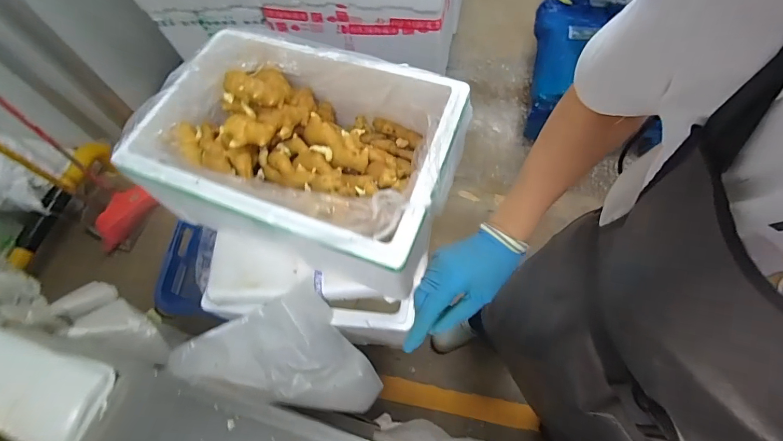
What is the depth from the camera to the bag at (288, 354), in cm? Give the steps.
Edges: (167, 368), (375, 370)
Physical span across the view: about 40.8 cm
Span in the image = sqrt((375 - 167)^2 + (370 - 368)^2) = 208 px
Focal length: about 390 px
Distance from the camera = focal length * physical span / span in the image = 390 * 40.8 / 208 = 76.5 cm
